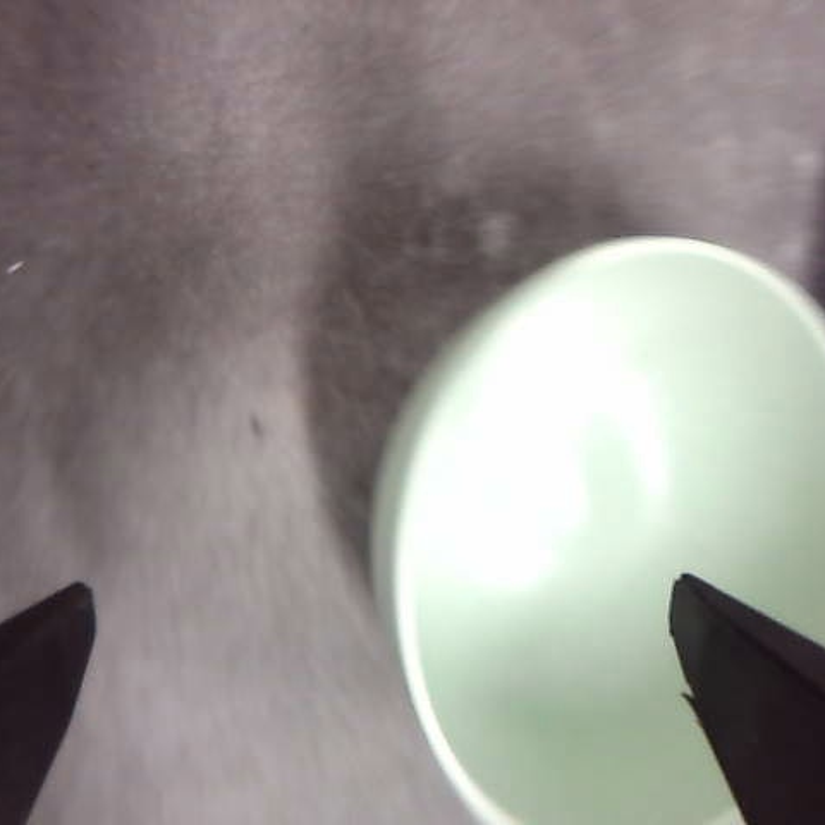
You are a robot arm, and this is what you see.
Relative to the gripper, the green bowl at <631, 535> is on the right.
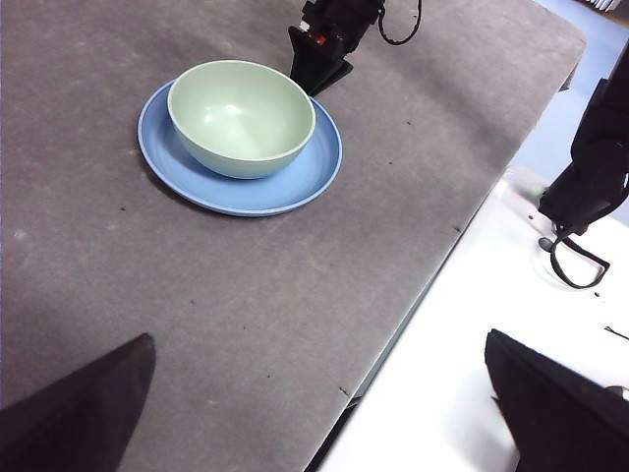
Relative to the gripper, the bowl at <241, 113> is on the left.
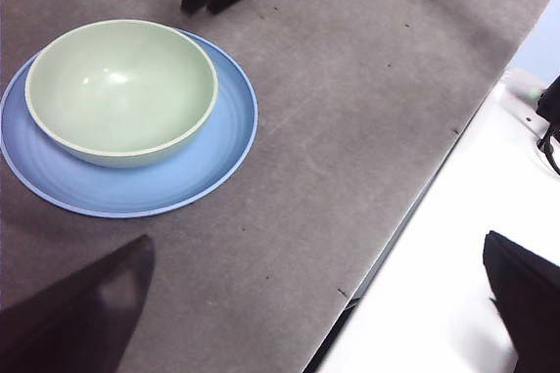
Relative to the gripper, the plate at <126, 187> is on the left.
